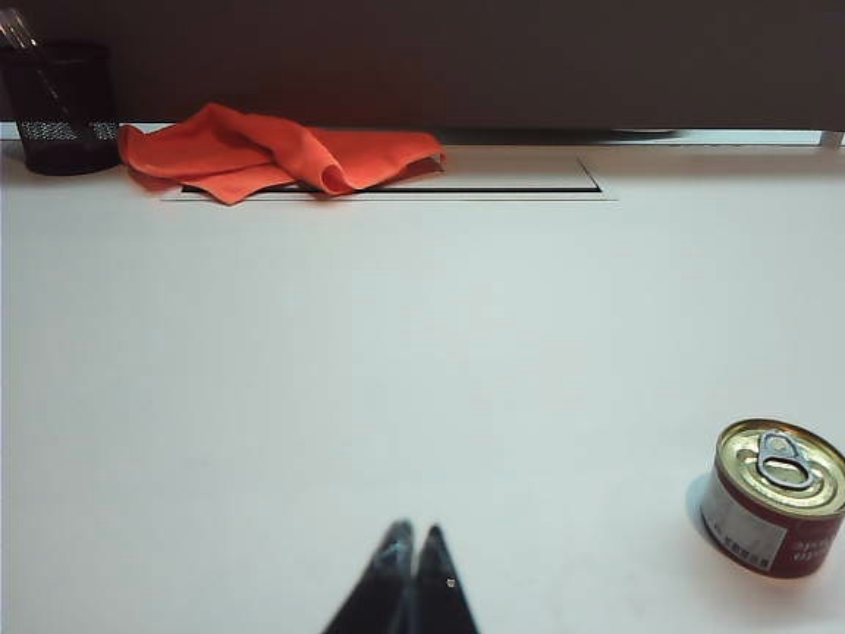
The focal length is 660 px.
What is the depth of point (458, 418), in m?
0.344
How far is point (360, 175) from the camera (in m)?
0.600
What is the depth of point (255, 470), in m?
0.307
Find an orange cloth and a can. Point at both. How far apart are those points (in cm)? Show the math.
Orange cloth: pixel (229, 153), depth ≈ 63.2 cm
Can: pixel (781, 493), depth ≈ 26.1 cm
Difference in the image plane ≈ 41.0 cm
Depth difference = 63.2 - 26.1 = 37.1 cm
Distance = √(difference in the image plane² + depth difference²) = √(41.0² + 37.1²) = 55.3 cm
